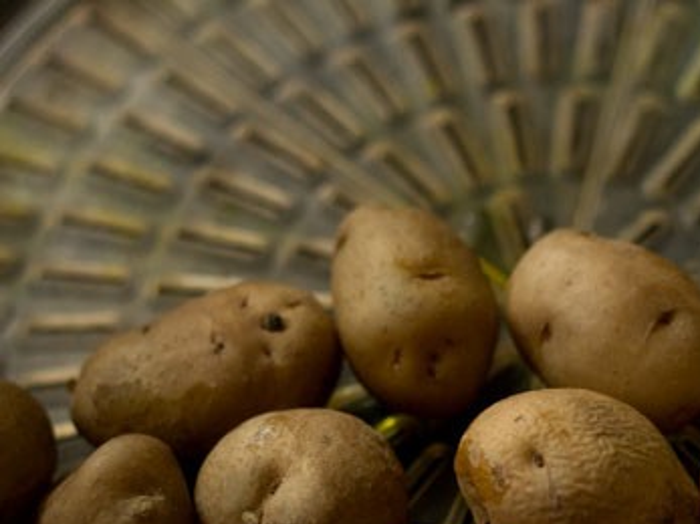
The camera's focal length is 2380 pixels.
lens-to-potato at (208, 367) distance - 532 mm
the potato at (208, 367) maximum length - 62 mm
